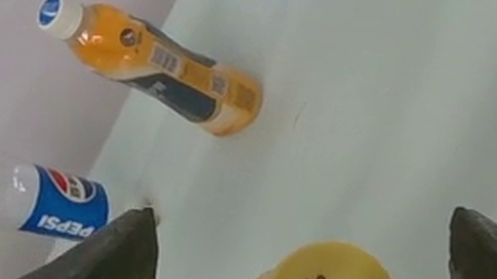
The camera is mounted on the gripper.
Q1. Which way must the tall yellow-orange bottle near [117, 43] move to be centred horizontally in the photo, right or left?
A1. Right

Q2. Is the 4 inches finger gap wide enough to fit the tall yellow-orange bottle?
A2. Yep

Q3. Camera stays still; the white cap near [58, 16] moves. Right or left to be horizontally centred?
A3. Right

